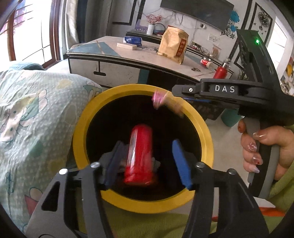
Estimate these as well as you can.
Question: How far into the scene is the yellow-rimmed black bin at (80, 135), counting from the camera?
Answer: The yellow-rimmed black bin at (80, 135) sits about 0.163 metres away.

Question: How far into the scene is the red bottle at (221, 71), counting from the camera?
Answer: The red bottle at (221, 71) sits about 0.645 metres away.

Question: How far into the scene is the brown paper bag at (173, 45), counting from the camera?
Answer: The brown paper bag at (173, 45) sits about 0.649 metres away.

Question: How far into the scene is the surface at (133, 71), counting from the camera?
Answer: The surface at (133, 71) sits about 0.681 metres away.

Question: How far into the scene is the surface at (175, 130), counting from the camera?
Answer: The surface at (175, 130) sits about 0.311 metres away.

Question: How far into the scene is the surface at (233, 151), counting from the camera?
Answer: The surface at (233, 151) sits about 0.879 metres away.

